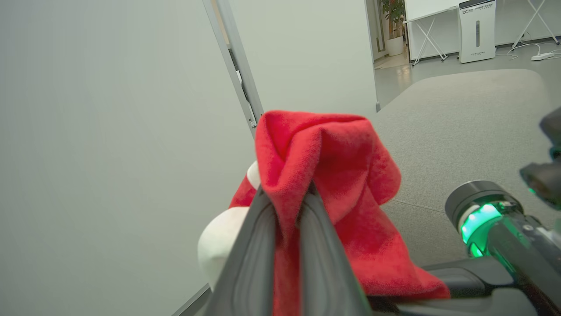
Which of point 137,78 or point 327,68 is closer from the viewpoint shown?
point 137,78

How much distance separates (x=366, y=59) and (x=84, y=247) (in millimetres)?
1480

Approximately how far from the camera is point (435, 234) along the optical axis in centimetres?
38.4

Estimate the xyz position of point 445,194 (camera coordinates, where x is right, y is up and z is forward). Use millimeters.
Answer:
(309, -80, 396)

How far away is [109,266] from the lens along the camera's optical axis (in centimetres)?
50.7

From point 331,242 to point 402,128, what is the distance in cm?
68.7

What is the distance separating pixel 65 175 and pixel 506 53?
165.47 inches

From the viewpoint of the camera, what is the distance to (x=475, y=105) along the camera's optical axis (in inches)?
25.00

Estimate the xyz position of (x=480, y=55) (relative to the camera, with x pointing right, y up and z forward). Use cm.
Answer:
(255.2, 124.3, 261.5)

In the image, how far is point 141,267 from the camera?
55.8 cm

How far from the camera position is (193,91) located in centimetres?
62.0

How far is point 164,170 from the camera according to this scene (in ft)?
1.908

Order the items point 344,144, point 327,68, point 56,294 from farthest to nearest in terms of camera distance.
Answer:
point 327,68 → point 56,294 → point 344,144

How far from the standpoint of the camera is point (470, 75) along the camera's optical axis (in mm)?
929

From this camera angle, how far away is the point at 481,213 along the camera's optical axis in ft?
0.450

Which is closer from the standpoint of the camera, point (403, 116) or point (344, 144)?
point (344, 144)

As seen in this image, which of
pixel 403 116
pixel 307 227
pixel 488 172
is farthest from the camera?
pixel 403 116

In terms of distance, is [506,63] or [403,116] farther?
[506,63]

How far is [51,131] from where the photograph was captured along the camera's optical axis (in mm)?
421

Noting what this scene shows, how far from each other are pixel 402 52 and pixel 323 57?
14.754 feet

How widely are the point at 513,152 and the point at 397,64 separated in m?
4.220

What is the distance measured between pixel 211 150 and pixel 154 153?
0.161m

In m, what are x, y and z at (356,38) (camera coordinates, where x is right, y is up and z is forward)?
(0.423, 0.635, 1.184)
